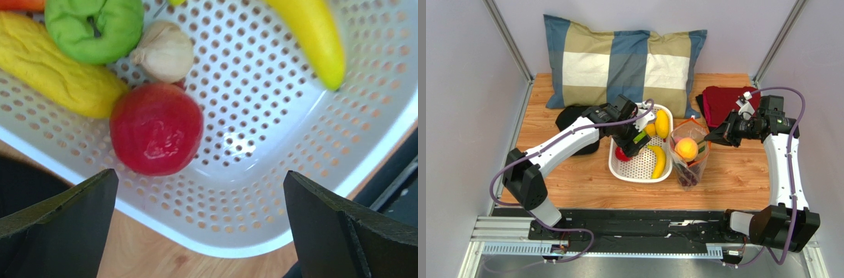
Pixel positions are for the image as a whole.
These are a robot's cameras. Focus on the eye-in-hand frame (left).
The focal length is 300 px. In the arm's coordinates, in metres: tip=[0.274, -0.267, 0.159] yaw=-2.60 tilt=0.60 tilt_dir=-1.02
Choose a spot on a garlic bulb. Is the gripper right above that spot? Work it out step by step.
Garlic bulb: at (164, 51)
Going straight down, the gripper lands at: (202, 135)
Error right in the picture ≈ -0.028 m
Error up in the picture ≈ 0.062 m
Picture right, in the arm's axes = (cos(yaw), sin(yaw)) = (cos(-2.60), sin(-2.60)) = (-0.857, -0.516)
Picture up, in the arm's axes = (-sin(yaw), cos(yaw)) = (0.516, -0.857)
Move = error right × picture right + error up × picture up = -0.028 × (-0.857, -0.516) + 0.062 × (0.516, -0.857) = (0.056, -0.039) m
Target = tip + move = (0.274, -0.267) + (0.056, -0.039) = (0.330, -0.306) m
Length of the move = √(0.056² + (-0.039)²) = 0.068 m
Lined up (within 0.02 m)? 0.068 ≥ 0.02, so no
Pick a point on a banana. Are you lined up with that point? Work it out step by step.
Banana: at (297, 15)
Going straight down, the gripper lands at: (202, 135)
Error right in the picture ≈ 0.072 m
Error up in the picture ≈ 0.091 m
Picture right, in the arm's axes = (cos(yaw), sin(yaw)) = (cos(-2.60), sin(-2.60)) = (-0.857, -0.516)
Picture up, in the arm's axes = (-sin(yaw), cos(yaw)) = (0.516, -0.857)
Move = error right × picture right + error up × picture up = 0.072 × (-0.857, -0.516) + 0.091 × (0.516, -0.857) = (-0.015, -0.115) m
Target = tip + move = (0.274, -0.267) + (-0.015, -0.115) = (0.259, -0.382) m
Length of the move = √((-0.015)² + (-0.115)²) = 0.116 m
Lined up (within 0.02 m)? 0.116 ≥ 0.02, so no
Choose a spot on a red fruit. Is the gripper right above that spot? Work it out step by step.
Red fruit: at (156, 129)
Going straight down, the gripper lands at: (202, 135)
Error right in the picture ≈ -0.033 m
Error up in the picture ≈ 0.008 m
Picture right, in the arm's axes = (cos(yaw), sin(yaw)) = (cos(-2.60), sin(-2.60)) = (-0.857, -0.516)
Picture up, in the arm's axes = (-sin(yaw), cos(yaw)) = (0.516, -0.857)
Move = error right × picture right + error up × picture up = -0.033 × (-0.857, -0.516) + 0.008 × (0.516, -0.857) = (0.032, 0.010) m
Target = tip + move = (0.274, -0.267) + (0.032, 0.010) = (0.306, -0.257) m
Length of the move = √(0.032² + 0.010²) = 0.034 m
Lined up (within 0.02 m)? 0.034 ≥ 0.02, so no
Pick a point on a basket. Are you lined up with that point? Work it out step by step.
Basket: at (388, 132)
Going straight down, the gripper lands at: (202, 135)
Error right in the picture ≈ 0.128 m
Error up in the picture ≈ 0.009 m
Picture right, in the arm's axes = (cos(yaw), sin(yaw)) = (cos(-2.60), sin(-2.60)) = (-0.857, -0.516)
Picture up, in the arm's axes = (-sin(yaw), cos(yaw)) = (0.516, -0.857)
Move = error right × picture right + error up × picture up = 0.128 × (-0.857, -0.516) + 0.009 × (0.516, -0.857) = (-0.105, -0.074) m
Target = tip + move = (0.274, -0.267) + (-0.105, -0.074) = (0.169, -0.341) m
Length of the move = √((-0.105)² + (-0.074)²) = 0.128 m
Lined up (within 0.02 m)? 0.128 ≥ 0.02, so no
